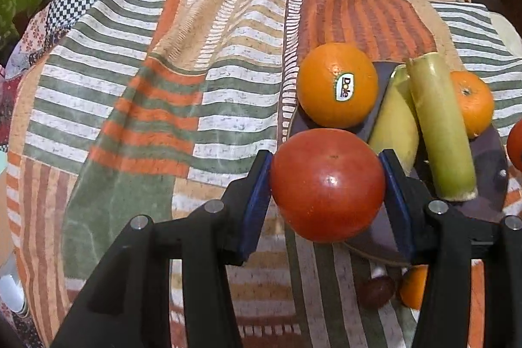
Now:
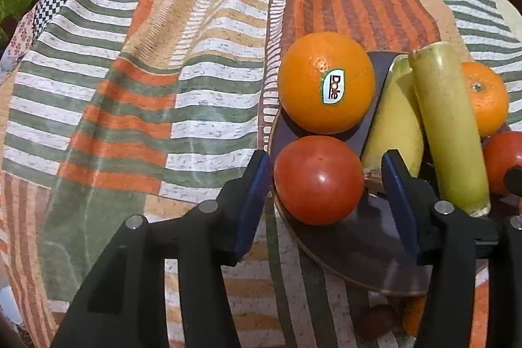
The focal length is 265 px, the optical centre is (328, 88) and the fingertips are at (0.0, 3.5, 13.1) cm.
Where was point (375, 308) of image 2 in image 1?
[376, 279]
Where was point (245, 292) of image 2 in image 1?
[263, 263]
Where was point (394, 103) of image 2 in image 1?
[394, 104]
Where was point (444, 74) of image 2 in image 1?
[436, 80]
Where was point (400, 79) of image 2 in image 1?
[400, 85]
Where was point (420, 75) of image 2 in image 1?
[416, 80]
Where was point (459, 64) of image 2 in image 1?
[450, 72]
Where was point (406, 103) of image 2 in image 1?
[404, 104]
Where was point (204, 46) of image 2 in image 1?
[229, 51]
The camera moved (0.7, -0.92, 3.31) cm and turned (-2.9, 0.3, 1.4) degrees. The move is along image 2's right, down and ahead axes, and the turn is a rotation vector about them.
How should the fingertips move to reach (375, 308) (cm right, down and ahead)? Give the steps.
In image 1: (376, 279)
Lens distortion: too large to triangulate
Estimated depth ≈ 10.9 cm
Right of the camera ≈ 2.7 cm
Down from the camera ≈ 12.4 cm
Offset = (right, down, depth) - fingertips = (2.7, 12.4, 10.9) - (0.0, 3.5, 13.1) = (2.7, 8.9, -2.2) cm
Is that point where the fingertips would close? no
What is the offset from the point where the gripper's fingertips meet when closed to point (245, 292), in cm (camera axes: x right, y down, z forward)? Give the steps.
In image 1: (263, 263)
Lens distortion: too large to triangulate
Estimated depth ≈ 11.3 cm
Right of the camera ≈ -4.7 cm
Down from the camera ≈ 11.7 cm
Offset = (right, down, depth) - fingertips = (-4.7, 11.7, 11.3) - (0.0, 3.5, 13.1) = (-4.7, 8.2, -1.8) cm
Is that point where the fingertips would close? no
